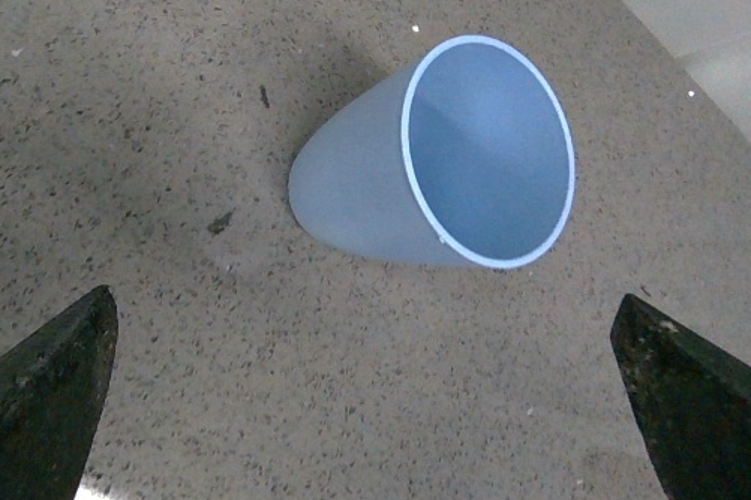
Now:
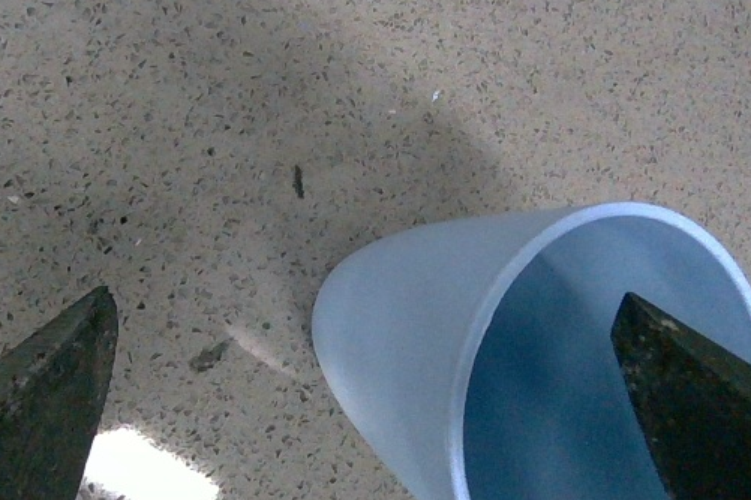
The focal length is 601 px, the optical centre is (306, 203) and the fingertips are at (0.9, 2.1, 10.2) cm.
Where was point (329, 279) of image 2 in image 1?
[294, 163]
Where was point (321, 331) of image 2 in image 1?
[296, 199]
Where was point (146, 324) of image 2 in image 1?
[173, 201]
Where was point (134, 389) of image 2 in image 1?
[171, 249]
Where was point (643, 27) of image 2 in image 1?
out of view
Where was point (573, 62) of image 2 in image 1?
[437, 8]
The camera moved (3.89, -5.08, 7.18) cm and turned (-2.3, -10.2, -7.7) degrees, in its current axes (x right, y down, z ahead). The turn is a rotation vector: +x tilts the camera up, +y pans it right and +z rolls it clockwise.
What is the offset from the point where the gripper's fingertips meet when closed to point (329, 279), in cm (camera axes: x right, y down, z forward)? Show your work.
Match in image 1: (294, 163)
Lens distortion: small
Without the rotation = (294, 163) rotated by (2.3, 10.2, 7.7) degrees = (409, 144)
Disparity in y = 144 - 279 = -135 px
Pixels from centre = 144 - 203 = -59 px
Depth = (focal length · move down - pixels from centre · move ahead) / disparity = (601 · (-5.08) - (-59) · 7.18) / (-135) = (-3053.08 - (-423.62)) / (-135) = -2629.46 / (-135) = 19.5 cm
Right of the camera = (x - centre x) · depth / focal length = (329 - 306) · 19.5 / 601 = 0.7 cm
Down from the camera = (y - centre y) · depth / focal length = (279 - 203) · 19.5 / 601 = 2.5 cm
Offset = (right, down, depth) - fingertips = (0.7, 2.5, 19.5) - (0.9, 2.1, 10.2) = (-0.2, 0.4, 9.3) cm
Between the fingers? no
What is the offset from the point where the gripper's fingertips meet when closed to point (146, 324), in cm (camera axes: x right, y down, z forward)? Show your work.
Match in image 1: (173, 201)
Lens distortion: small
Without the rotation = (173, 201) rotated by (2.3, 10.2, 7.7) degrees = (285, 167)
Disparity in y = 167 - 324 = -157 px
Pixels from centre = 167 - 203 = -36 px
Depth = (focal length · move down - pixels from centre · move ahead) / disparity = (601 · (-5.08) - (-36) · 7.18) / (-157) = (-3053.08 - (-258.48)) / (-157) = -2794.6 / (-157) = 17.8 cm
Right of the camera = (x - centre x) · depth / focal length = (146 - 306) · 17.8 / 601 = -4.7 cm
Down from the camera = (y - centre y) · depth / focal length = (324 - 203) · 17.8 / 601 = 3.6 cm
Offset = (right, down, depth) - fingertips = (-4.7, 3.6, 17.8) - (0.9, 2.1, 10.2) = (-5.6, 1.5, 7.6) cm
Between the fingers? no
